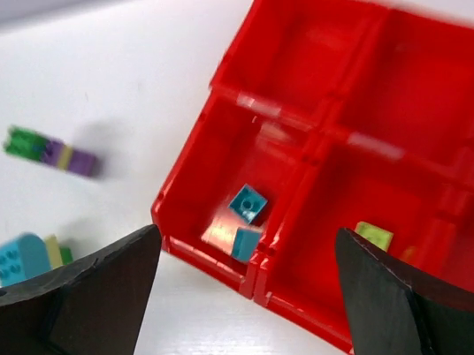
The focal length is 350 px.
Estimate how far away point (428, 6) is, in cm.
38.6
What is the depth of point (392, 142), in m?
0.366
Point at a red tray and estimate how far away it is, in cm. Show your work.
Location: (358, 110)
Edges: (323, 337), (402, 11)
Span in the image = √((402 − 323)² + (337 − 11)²) = 335 px
Physical span ≈ 32.8 cm
Distance = focal length × physical span / span in the image = 350 × 32.8 / 335 = 34.3 cm
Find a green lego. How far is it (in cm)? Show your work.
Location: (27, 145)
Edges: (22, 156), (29, 130)
Span in the image = √((29 − 22)² + (156 − 130)²) = 27 px
Physical span ≈ 2.9 cm
Distance = focal length × physical span / span in the image = 350 × 2.9 / 27 = 37.6 cm
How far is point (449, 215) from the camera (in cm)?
27.3
